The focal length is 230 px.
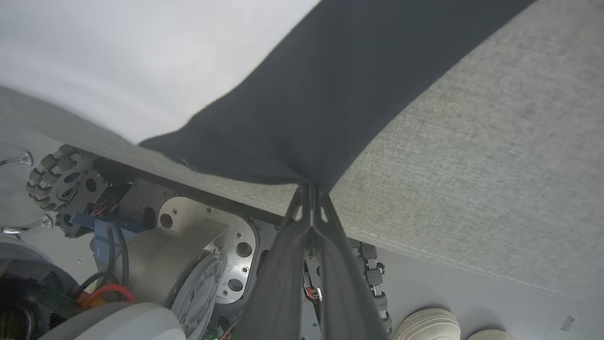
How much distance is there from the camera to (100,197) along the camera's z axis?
34.5 centimetres
